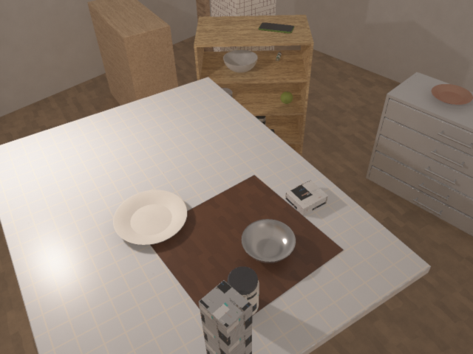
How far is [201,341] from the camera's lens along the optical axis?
87.9 centimetres

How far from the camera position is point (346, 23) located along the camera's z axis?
134.25 inches

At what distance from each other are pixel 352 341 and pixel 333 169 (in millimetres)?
1095

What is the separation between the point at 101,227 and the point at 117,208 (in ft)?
0.213

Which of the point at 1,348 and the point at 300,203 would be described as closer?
the point at 300,203

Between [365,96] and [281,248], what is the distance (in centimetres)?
244.3

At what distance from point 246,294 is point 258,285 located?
35mm

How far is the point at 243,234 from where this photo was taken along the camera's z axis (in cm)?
103.6

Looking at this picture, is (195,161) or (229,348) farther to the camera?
(195,161)

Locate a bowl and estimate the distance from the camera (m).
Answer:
(268,240), 1.061 m

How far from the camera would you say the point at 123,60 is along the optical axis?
8.512 feet

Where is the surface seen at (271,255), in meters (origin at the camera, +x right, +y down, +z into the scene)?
(0.085, 0.191, 1.028)

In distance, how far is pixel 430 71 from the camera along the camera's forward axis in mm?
3105

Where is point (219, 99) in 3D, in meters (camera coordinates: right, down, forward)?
(-0.061, -0.284, 1.554)

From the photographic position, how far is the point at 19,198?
3.944 feet

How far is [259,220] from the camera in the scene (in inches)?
42.04

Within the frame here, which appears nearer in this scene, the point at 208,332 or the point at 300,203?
the point at 208,332

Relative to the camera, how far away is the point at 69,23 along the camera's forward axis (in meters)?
3.140
